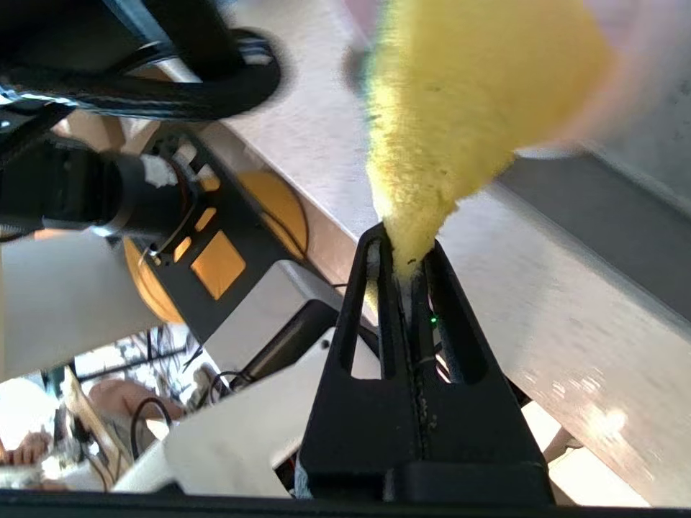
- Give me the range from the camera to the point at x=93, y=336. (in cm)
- around 151.0 centimeters
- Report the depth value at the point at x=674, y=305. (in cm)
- around 25.5 centimeters
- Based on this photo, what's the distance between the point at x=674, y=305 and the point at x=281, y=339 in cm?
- around 31.7 centimeters
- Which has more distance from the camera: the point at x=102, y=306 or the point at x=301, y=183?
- the point at x=102, y=306
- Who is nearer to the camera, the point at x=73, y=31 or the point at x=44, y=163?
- the point at x=73, y=31
